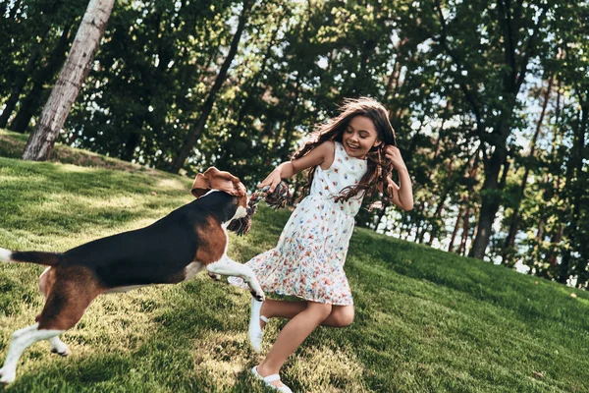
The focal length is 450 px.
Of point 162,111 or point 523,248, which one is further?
point 523,248

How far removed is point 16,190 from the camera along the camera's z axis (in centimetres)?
724

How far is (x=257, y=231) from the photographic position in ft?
30.3

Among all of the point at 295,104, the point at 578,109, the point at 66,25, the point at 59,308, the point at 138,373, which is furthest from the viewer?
the point at 295,104

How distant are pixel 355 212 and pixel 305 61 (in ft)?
71.9

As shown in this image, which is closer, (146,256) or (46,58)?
(146,256)

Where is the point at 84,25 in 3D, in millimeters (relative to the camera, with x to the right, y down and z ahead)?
(-4514, -3689, 9609)

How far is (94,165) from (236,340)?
35.8ft

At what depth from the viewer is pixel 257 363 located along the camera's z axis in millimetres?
3566

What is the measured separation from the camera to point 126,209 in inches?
312

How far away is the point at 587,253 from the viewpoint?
2083 cm

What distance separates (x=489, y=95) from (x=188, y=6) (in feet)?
35.6

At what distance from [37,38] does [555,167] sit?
25.0 m

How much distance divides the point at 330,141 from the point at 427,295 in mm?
4711

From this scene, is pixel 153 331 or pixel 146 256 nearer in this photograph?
pixel 146 256

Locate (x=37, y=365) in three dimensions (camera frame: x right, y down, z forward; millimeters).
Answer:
(-1565, 1033, 2721)

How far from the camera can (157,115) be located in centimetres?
2217

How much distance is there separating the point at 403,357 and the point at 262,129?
24.1 m

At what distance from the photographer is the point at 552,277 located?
2228cm

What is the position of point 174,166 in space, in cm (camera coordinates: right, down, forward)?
(-547, -136, 2028)

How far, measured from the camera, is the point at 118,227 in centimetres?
660

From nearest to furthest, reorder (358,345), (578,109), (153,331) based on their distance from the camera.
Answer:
(153,331)
(358,345)
(578,109)

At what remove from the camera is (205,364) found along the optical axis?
329 centimetres
